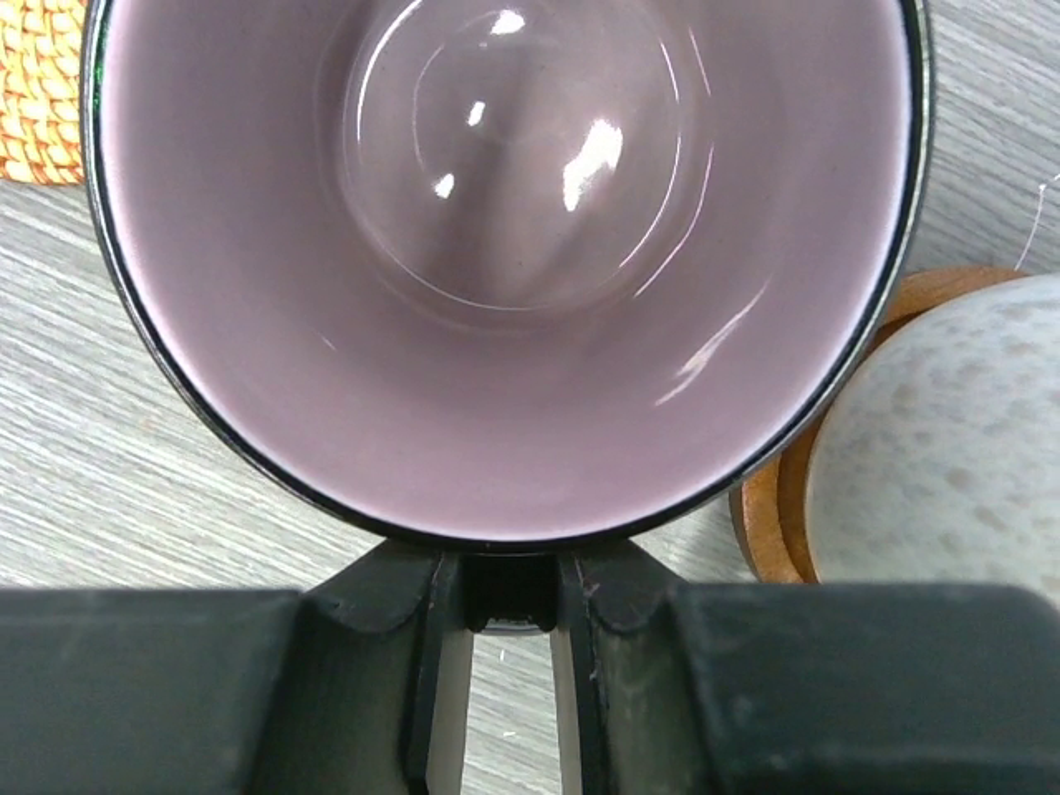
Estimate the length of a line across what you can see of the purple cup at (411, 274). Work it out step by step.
Real size ≈ 10.1 cm
Edge pixels: (113, 274), (896, 274)
Apparent size = 896 - 113 = 783 px
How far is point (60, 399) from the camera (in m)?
0.17
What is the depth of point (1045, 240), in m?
0.17
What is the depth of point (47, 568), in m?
0.18
